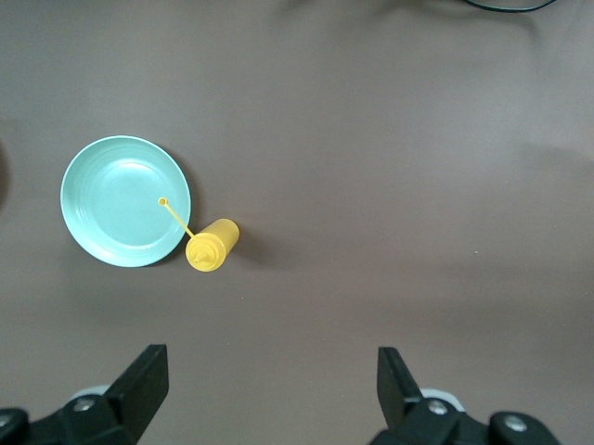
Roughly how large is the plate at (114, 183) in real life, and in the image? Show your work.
Real size: about 19.8 cm
Edge pixels: (77, 153), (173, 248)
Size in the image = sqrt((173 - 77)^2 + (248 - 153)^2) = 135 px
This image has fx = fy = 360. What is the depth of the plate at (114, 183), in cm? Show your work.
Depth = focal length * real size / size in the image = 360 * 19.8 / 135 = 52.8 cm
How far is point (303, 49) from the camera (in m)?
0.530
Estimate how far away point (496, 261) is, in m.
0.569
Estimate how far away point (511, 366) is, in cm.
59.3
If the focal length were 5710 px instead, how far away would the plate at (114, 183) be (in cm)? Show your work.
Depth = focal length * real size / size in the image = 5710 * 19.8 / 135 = 837.5 cm
